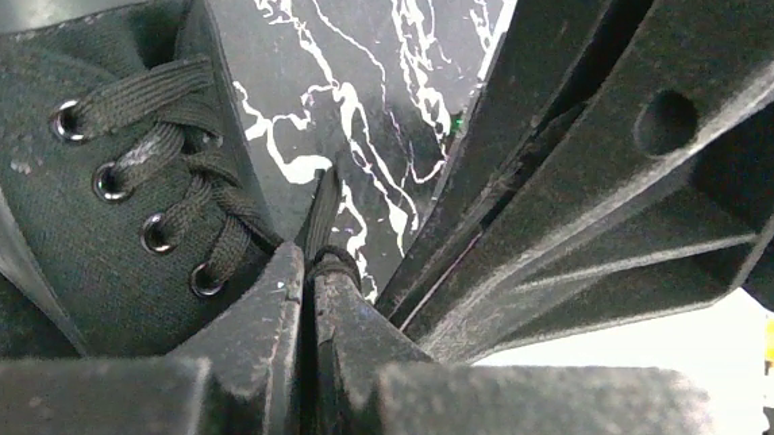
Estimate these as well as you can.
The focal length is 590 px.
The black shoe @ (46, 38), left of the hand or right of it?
Left.
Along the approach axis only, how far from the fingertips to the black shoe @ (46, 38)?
~16 millimetres.
